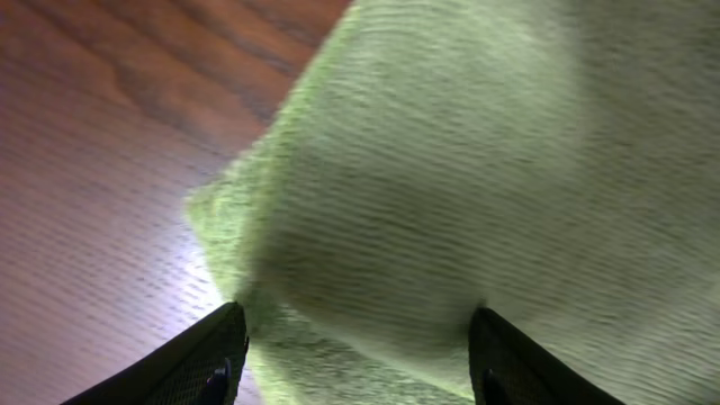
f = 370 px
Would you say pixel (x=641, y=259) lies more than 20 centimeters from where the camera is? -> No
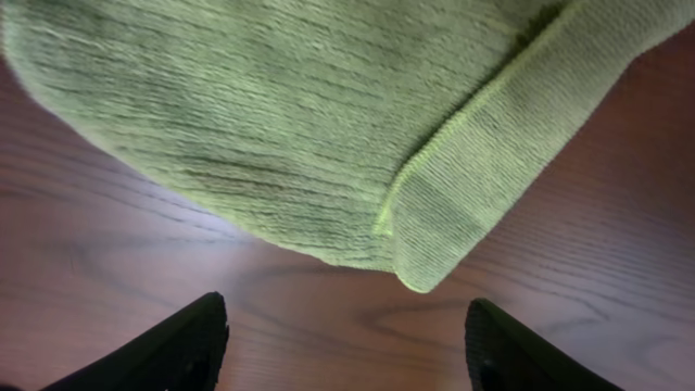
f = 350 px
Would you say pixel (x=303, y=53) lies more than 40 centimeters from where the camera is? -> No
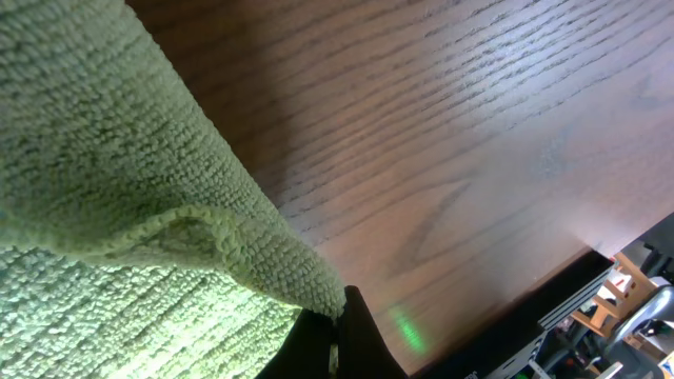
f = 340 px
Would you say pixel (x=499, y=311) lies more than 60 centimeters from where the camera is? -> No
